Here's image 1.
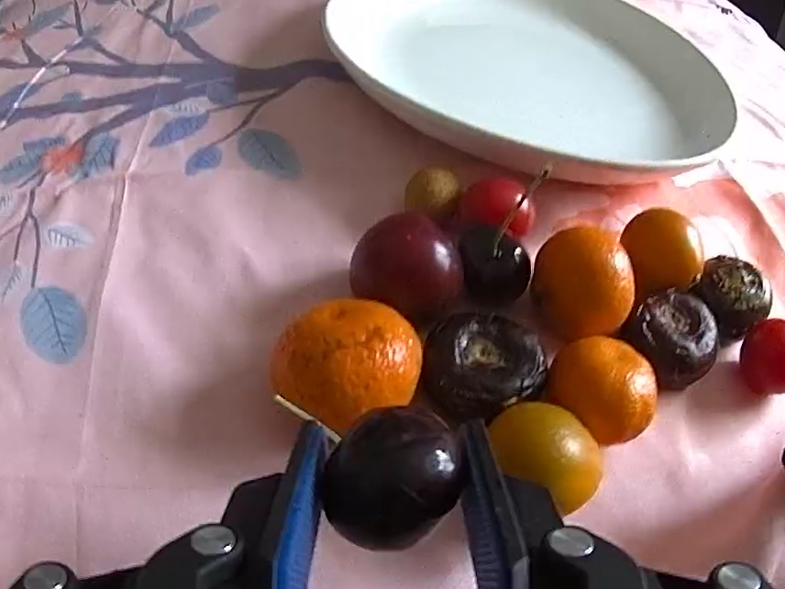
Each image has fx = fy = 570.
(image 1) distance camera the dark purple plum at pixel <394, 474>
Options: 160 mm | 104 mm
104 mm
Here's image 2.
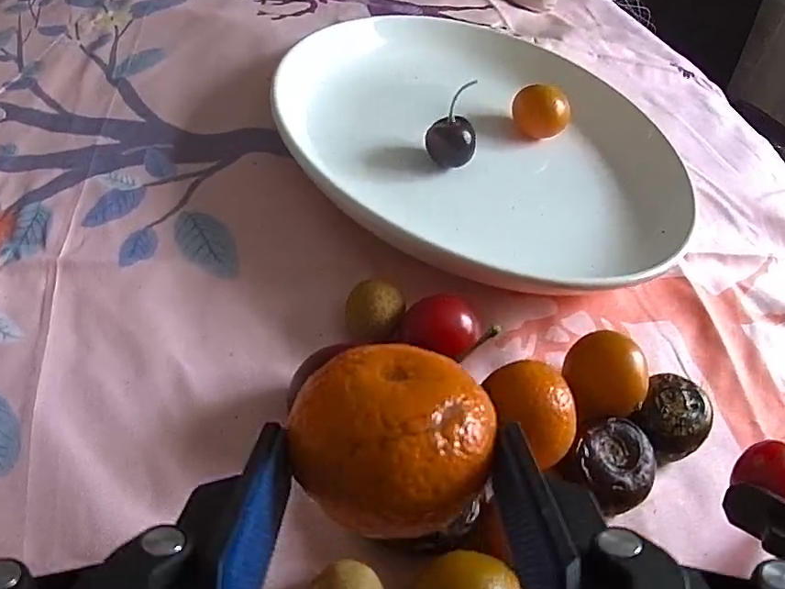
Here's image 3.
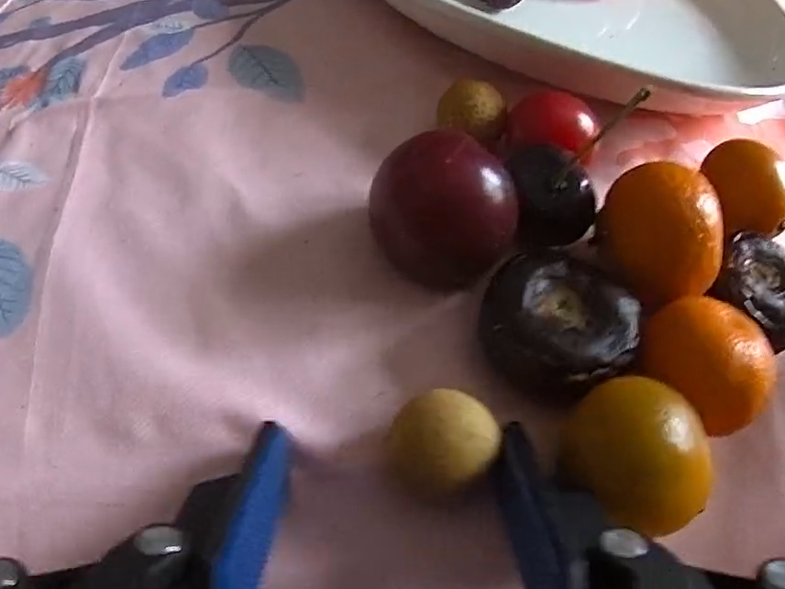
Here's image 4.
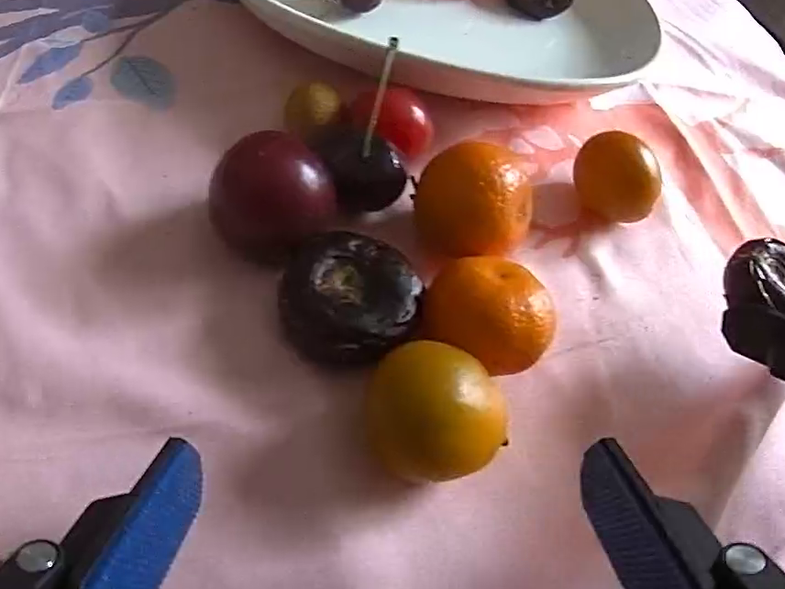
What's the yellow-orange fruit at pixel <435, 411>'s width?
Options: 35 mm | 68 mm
35 mm
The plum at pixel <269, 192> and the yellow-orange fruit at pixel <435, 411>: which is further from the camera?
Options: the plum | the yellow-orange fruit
the plum
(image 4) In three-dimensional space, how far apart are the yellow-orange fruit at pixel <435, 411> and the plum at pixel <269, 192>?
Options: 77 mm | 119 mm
77 mm
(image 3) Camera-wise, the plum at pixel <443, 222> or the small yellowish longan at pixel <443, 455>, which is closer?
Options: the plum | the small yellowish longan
the small yellowish longan
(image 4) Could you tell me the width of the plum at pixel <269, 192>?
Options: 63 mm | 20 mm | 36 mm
36 mm
